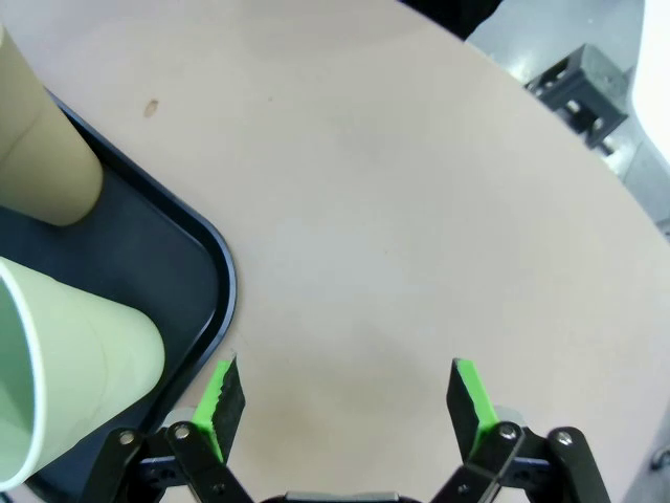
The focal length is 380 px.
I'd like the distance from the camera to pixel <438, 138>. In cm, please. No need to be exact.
Approximately 29 centimeters.
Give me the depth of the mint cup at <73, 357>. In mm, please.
Maybe 107 millimeters.
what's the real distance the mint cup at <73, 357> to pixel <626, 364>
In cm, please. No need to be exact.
It comes to 42 centimeters.
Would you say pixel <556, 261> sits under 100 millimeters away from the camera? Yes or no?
No
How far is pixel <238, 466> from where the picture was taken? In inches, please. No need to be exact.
Its depth is about 9 inches.
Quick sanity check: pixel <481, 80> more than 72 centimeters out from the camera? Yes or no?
No
